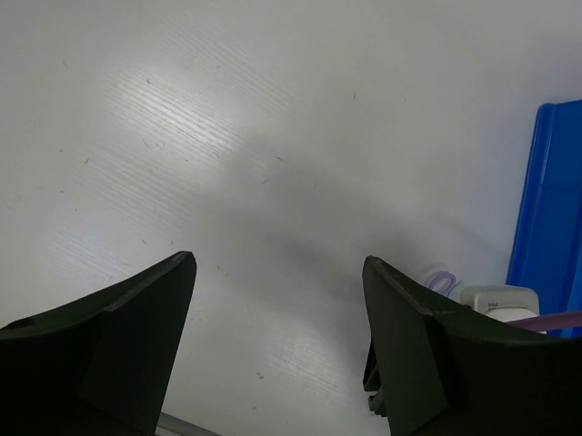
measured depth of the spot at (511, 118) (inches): 15
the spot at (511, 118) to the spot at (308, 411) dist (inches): 15
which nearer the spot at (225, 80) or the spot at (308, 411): spot at (225, 80)
